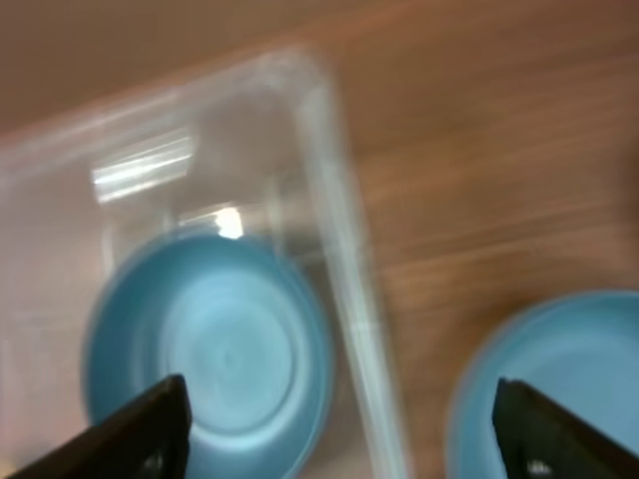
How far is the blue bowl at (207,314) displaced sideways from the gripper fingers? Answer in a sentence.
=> Laterally, the blue bowl at (207,314) lies away from the gripper tips by 13.2 cm left.
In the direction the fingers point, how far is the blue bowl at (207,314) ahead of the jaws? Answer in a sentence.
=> The along-axis distance from the fingertips to the blue bowl at (207,314) works out to 24.8 cm.
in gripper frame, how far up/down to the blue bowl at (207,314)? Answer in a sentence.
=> In the gripper's frame, the vertical correction needed to align with the blue bowl at (207,314) is 15.0 cm down.
